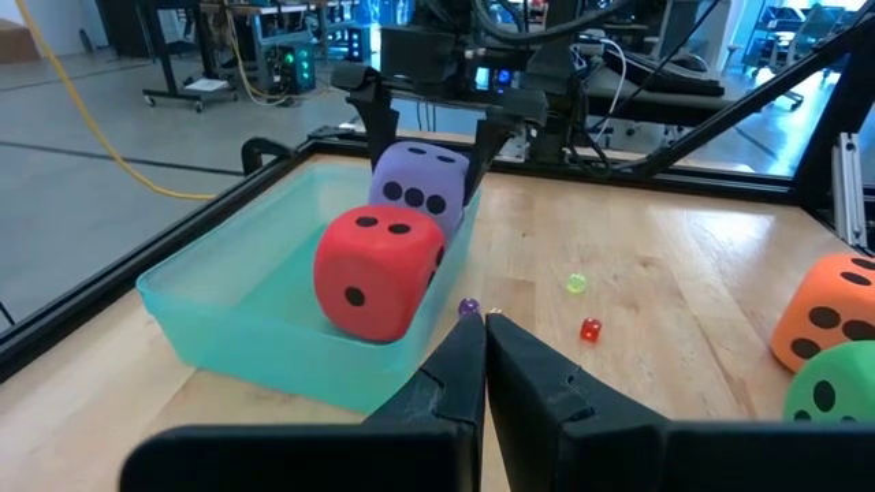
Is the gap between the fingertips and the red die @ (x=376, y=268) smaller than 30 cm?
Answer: Yes
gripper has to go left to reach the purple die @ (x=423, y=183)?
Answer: Yes
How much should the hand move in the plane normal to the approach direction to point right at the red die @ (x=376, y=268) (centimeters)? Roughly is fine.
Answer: left: 5, down: 6
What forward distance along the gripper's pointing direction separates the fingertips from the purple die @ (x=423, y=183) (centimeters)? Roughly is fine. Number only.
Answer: 25
